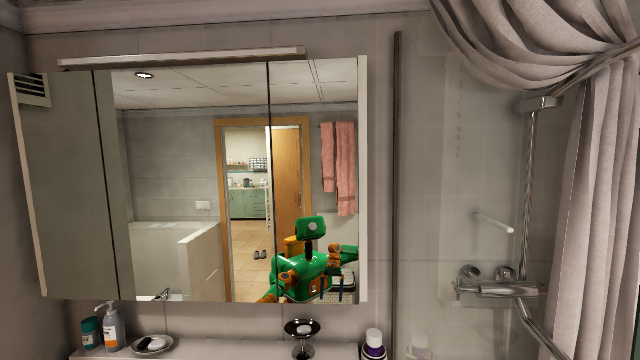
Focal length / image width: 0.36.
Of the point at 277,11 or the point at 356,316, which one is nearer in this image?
the point at 277,11

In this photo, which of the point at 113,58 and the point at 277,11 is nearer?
the point at 113,58

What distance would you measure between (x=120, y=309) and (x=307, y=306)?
25.19 inches

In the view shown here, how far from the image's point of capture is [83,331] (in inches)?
31.54

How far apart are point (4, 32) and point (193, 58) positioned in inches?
24.79

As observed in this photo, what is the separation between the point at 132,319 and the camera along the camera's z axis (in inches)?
33.98

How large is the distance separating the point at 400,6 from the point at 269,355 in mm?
1076

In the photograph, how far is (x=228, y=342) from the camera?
2.723 ft

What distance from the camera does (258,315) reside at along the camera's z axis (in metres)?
0.830

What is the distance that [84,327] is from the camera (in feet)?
2.621

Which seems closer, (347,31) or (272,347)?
(347,31)

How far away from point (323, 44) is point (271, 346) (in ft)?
3.063

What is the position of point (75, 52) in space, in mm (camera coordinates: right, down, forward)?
(-742, -387, 770)

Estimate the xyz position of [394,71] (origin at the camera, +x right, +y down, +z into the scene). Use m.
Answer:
(0.206, -0.301, 0.703)

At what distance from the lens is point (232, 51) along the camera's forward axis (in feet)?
1.934

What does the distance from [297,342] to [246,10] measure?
3.338 ft

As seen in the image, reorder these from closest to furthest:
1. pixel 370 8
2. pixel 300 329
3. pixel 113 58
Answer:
pixel 113 58, pixel 370 8, pixel 300 329

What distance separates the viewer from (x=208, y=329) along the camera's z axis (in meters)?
0.848

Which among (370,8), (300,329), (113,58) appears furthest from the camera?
(300,329)

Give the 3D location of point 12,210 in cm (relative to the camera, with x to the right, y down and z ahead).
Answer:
(-89.2, 8.8, 73.6)

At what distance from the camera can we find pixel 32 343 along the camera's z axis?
77.9 centimetres

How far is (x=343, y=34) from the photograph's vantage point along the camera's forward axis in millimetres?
713

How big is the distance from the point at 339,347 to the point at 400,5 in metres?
1.018
